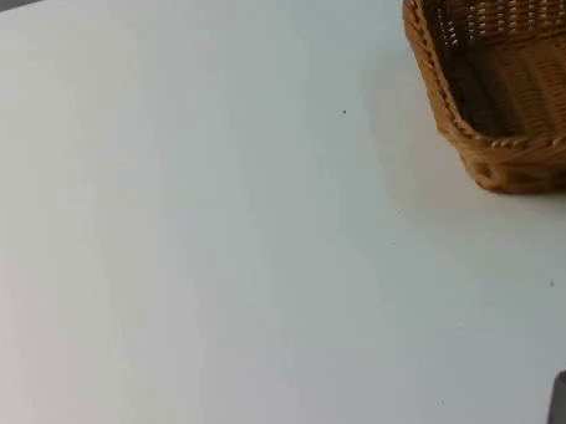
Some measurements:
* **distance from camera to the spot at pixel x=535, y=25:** 59.6 centimetres
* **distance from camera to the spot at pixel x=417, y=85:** 60.1 centimetres
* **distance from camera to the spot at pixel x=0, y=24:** 73.8 centimetres
